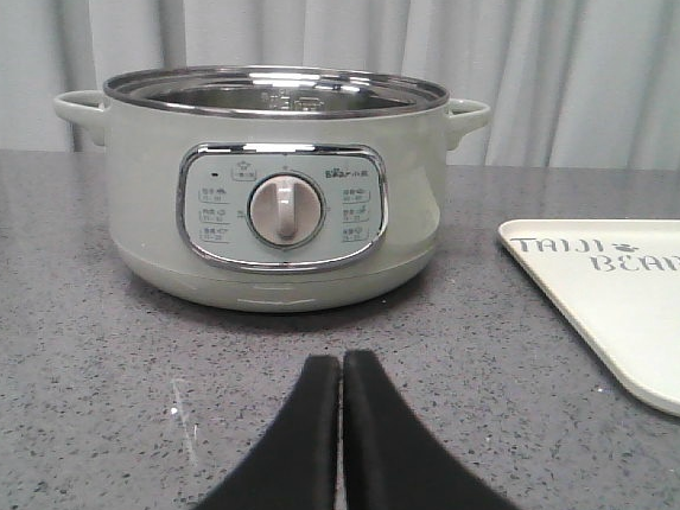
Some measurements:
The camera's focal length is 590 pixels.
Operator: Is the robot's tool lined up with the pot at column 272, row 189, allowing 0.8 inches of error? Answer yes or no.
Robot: No
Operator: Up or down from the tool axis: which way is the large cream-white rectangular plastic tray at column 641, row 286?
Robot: Down
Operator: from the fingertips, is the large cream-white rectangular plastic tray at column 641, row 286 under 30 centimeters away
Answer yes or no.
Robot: No
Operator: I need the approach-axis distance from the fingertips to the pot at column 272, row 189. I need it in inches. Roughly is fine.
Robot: 8 inches
